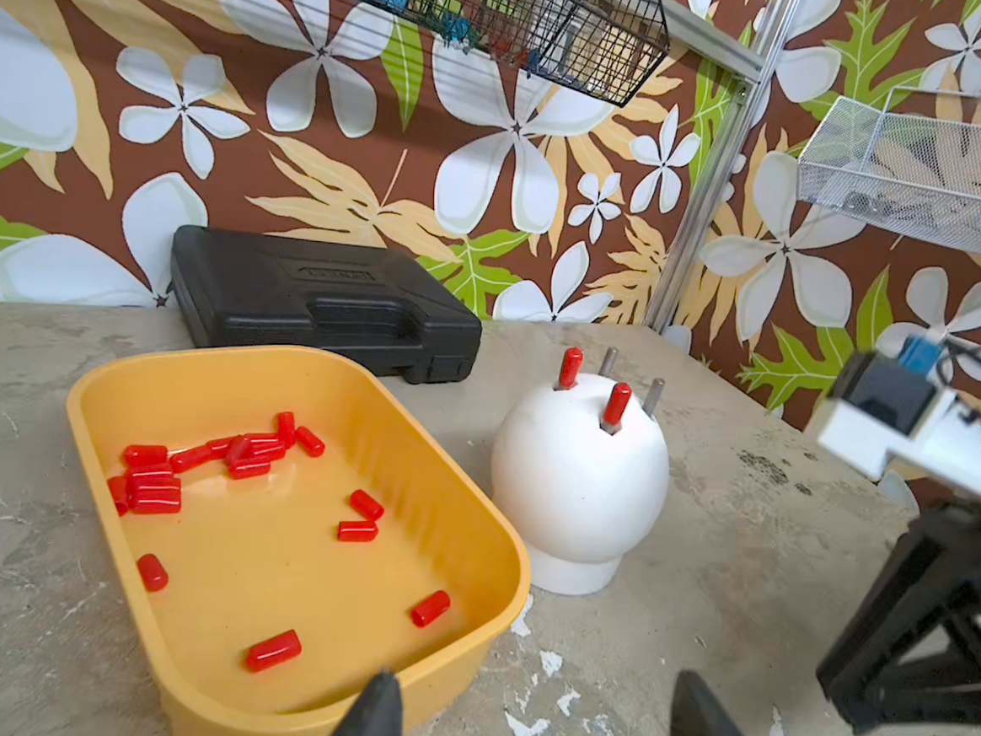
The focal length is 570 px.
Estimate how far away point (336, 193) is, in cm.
59.1
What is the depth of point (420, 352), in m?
0.510
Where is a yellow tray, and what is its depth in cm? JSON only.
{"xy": [257, 563], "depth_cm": 30.9}
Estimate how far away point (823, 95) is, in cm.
78.4
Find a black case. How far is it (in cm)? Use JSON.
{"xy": [263, 289], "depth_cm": 44.8}
